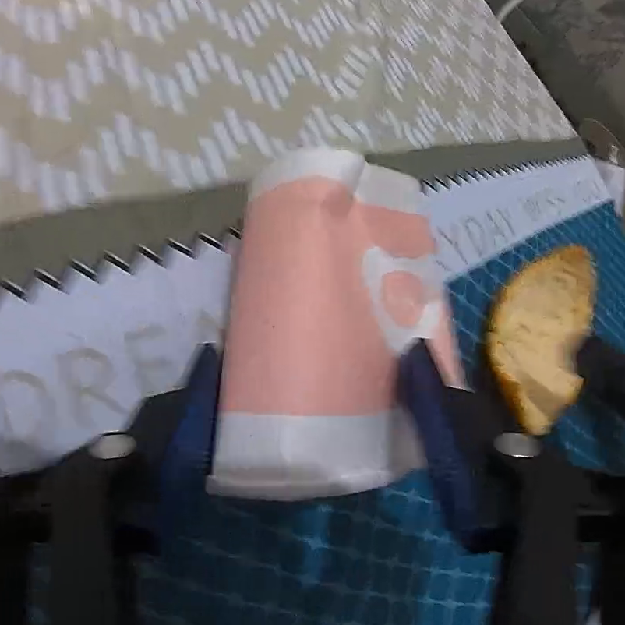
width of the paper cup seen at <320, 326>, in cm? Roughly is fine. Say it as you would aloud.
Six centimetres.
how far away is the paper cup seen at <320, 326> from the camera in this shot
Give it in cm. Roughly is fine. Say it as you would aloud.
Eleven centimetres.
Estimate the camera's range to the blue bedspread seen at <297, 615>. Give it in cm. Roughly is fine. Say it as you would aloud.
Eleven centimetres.
